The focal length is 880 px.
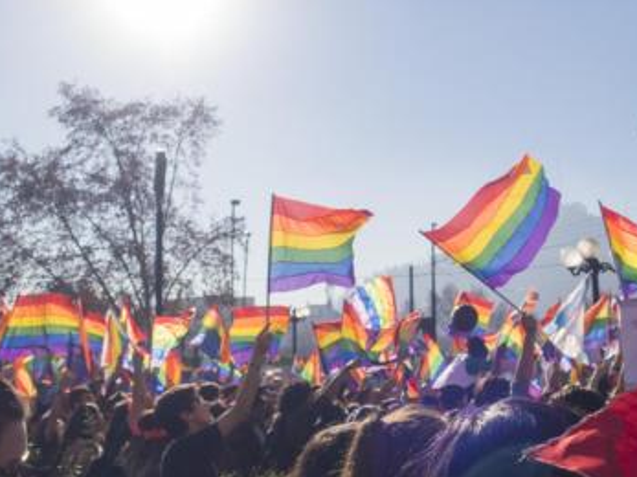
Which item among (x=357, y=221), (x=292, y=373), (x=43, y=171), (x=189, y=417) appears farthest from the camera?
(x=43, y=171)

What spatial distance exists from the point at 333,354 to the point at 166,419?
9.18m

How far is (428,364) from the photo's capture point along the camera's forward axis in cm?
1399

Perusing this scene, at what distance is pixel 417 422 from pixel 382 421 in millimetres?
124

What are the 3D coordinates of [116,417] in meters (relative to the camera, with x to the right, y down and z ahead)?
(-1.69, 1.49, 7.45)

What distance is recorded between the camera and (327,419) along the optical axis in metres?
8.11

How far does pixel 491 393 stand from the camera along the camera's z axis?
6.86 metres

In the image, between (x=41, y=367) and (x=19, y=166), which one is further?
(x=19, y=166)

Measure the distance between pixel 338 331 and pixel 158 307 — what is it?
358 inches

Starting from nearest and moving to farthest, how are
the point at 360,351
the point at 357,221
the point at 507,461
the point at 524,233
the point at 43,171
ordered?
the point at 507,461 → the point at 524,233 → the point at 357,221 → the point at 360,351 → the point at 43,171

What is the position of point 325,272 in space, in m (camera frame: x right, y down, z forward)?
(0.08, 0.37, 9.77)

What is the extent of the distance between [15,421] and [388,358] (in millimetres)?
10896

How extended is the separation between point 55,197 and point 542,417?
2812 centimetres

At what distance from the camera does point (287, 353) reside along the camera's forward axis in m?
61.4

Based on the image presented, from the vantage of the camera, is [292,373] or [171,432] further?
[292,373]

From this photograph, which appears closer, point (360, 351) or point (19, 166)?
point (360, 351)

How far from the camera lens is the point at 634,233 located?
25.9 feet

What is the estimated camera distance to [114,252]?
29024 mm

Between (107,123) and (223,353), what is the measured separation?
16618mm

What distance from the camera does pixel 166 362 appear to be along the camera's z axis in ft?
44.5

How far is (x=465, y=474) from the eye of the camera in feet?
7.25

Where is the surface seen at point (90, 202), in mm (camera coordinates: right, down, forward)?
(-7460, -1177, 29138)

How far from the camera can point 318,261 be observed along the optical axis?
974cm
